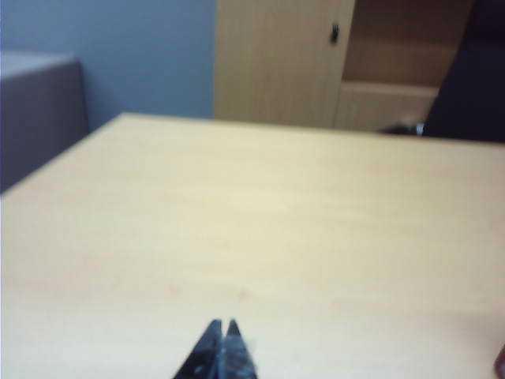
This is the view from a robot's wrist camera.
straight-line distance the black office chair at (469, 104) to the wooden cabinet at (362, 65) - 61.6 cm
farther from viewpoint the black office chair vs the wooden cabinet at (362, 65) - The wooden cabinet
